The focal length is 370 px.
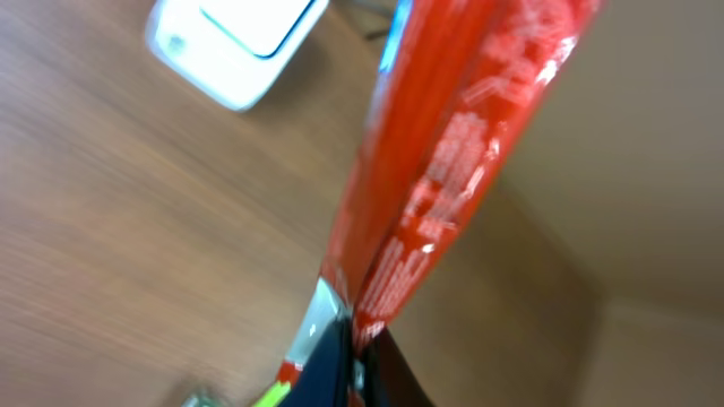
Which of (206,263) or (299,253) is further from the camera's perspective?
(299,253)

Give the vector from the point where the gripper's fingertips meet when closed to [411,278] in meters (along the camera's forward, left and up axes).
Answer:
(-0.016, -0.011, 0.018)

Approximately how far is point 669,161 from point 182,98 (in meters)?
0.467

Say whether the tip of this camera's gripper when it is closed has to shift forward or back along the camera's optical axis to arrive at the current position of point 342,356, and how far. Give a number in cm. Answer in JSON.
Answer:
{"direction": "back", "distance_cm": 2.4}

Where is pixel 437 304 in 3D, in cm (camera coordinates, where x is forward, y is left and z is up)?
(47.9, -10.3, -13.4)

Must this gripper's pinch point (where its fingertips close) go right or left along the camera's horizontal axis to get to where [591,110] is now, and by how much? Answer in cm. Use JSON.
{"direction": "right", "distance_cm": 22.8}

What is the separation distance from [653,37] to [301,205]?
32.3 centimetres

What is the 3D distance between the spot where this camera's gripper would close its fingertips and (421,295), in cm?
38.7

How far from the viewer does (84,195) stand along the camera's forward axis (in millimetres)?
271

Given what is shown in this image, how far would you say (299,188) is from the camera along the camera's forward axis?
370 mm

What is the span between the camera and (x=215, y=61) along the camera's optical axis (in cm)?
27.1

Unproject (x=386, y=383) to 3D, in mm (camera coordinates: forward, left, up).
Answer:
(61, -5, -30)

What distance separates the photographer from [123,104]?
0.937 feet

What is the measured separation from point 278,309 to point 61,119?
23.4 cm

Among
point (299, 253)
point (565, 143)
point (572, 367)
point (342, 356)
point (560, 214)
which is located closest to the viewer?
point (342, 356)

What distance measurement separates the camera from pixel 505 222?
0.565m

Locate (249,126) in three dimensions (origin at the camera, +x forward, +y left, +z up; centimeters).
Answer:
(34.2, 10.2, 7.1)

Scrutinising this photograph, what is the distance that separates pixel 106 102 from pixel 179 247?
125 millimetres

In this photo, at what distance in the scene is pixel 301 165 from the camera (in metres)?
0.372

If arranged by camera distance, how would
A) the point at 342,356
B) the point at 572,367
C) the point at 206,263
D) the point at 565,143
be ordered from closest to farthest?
the point at 342,356, the point at 206,263, the point at 565,143, the point at 572,367

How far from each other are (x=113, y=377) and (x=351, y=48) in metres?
0.378

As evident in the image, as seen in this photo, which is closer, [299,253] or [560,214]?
[299,253]

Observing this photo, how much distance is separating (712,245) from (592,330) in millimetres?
352

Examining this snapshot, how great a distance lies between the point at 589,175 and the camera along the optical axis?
43.7 centimetres

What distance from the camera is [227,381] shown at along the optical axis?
328 mm

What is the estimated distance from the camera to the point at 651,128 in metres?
0.342

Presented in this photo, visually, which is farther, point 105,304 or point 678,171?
point 678,171
